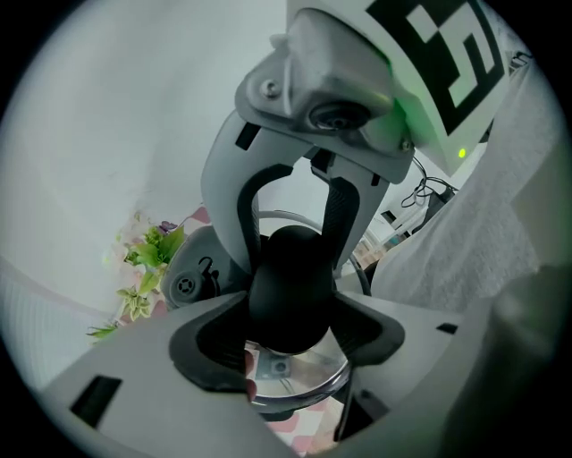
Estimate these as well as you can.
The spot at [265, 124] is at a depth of 0.058 metres.
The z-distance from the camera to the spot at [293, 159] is 0.072 metres.
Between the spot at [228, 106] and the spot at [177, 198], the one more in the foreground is the spot at [228, 106].
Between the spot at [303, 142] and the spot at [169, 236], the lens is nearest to the spot at [303, 142].
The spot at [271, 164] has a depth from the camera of 0.072 metres.
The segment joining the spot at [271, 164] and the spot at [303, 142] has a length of 0.022 metres.
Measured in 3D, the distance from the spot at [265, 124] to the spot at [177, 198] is 0.484 metres.
